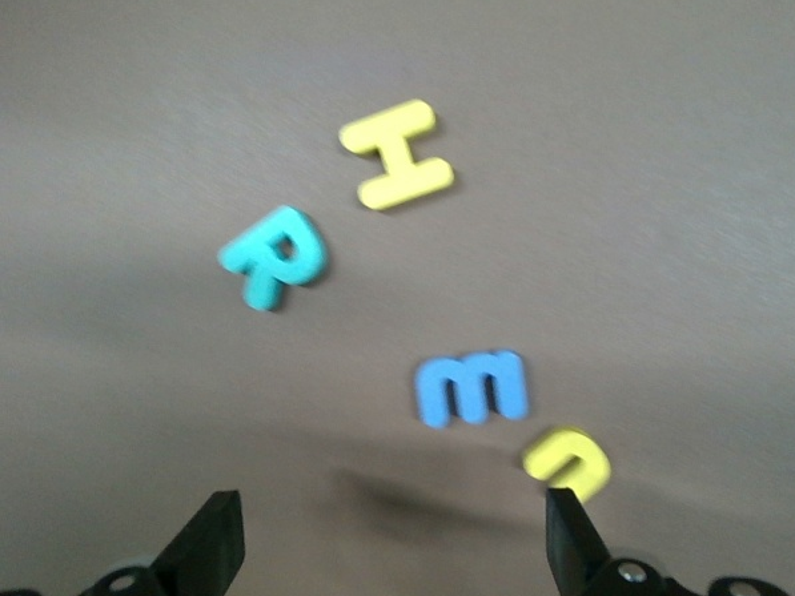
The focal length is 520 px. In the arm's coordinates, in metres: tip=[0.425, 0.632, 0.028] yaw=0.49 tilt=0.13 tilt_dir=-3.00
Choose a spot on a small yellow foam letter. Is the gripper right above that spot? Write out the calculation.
Small yellow foam letter: at (382, 133)
Going straight down, the gripper lands at: (409, 464)
Error right in the picture ≈ -0.006 m
Error up in the picture ≈ 0.118 m
Picture right, in the arm's axes = (cos(yaw), sin(yaw)) = (cos(0.49), sin(0.49)) = (0.882, 0.471)
Picture up, in the arm's axes = (-sin(yaw), cos(yaw)) = (-0.471, 0.882)
Move = error right · picture right + error up · picture up = -0.006 · (0.882, 0.471) + 0.118 · (-0.471, 0.882) = (-0.061, 0.101) m
Target = tip + move = (0.425, 0.632) + (-0.061, 0.101) = (0.364, 0.733) m
Distance to move = √((-0.061)² + 0.101²) = 0.118 m
Lined up (within 0.02 m)? 0.118 ≥ 0.02, so no
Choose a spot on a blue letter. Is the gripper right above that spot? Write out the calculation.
Blue letter: at (469, 373)
Going straight down, the gripper lands at: (409, 464)
Error right in the picture ≈ 0.022 m
Error up in the picture ≈ 0.036 m
Picture right, in the arm's axes = (cos(yaw), sin(yaw)) = (cos(0.49), sin(0.49)) = (0.882, 0.471)
Picture up, in the arm's axes = (-sin(yaw), cos(yaw)) = (-0.471, 0.882)
Move = error right · picture right + error up · picture up = 0.022 · (0.882, 0.471) + 0.036 · (-0.471, 0.882) = (0.002, 0.042) m
Target = tip + move = (0.425, 0.632) + (0.002, 0.042) = (0.427, 0.674) m
Distance to move = √(0.002² + 0.042²) = 0.042 m
Lined up (within 0.02 m)? 0.042 ≥ 0.02, so no
